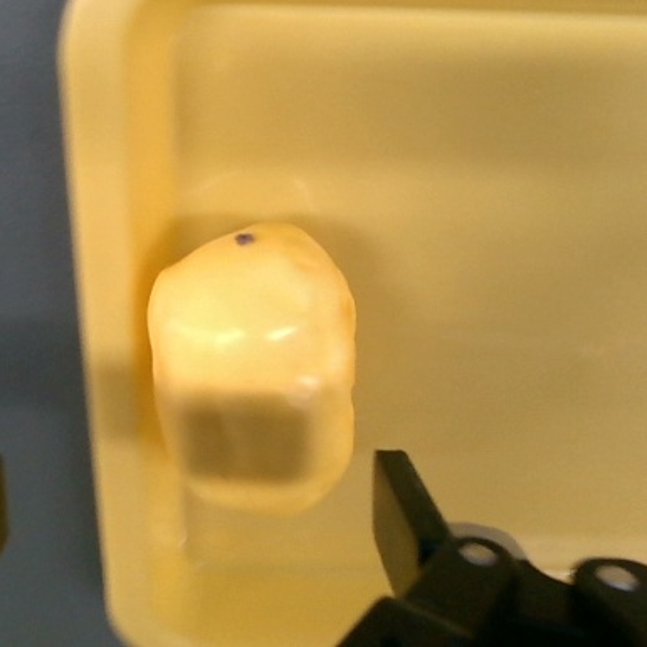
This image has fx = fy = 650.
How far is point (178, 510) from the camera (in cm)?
23.2
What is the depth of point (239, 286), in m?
0.152
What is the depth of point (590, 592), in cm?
9.6
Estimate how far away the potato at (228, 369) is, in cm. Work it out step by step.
True size ≈ 5.2 cm
Edge pixels: (152, 369), (355, 369)
Size in the image = 355 − 152 = 203 px
Depth = focal length × true size / size in the image = 650 × 5.2 / 203 = 16.7 cm
